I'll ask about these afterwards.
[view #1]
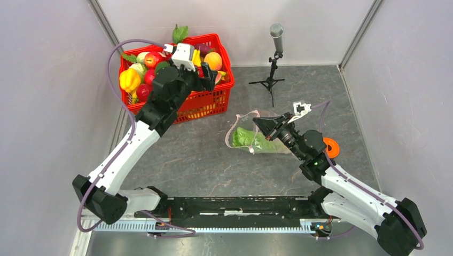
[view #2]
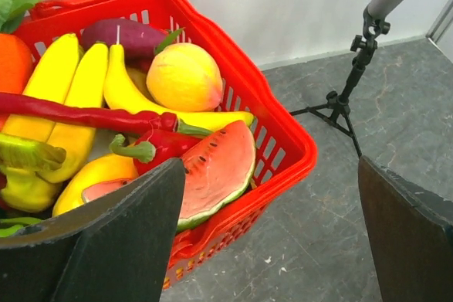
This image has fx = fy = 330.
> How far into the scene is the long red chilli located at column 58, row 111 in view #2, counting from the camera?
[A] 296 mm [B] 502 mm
A
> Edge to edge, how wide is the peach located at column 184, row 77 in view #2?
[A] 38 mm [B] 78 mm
B
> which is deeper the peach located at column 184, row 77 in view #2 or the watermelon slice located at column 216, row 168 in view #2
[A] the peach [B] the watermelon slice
A
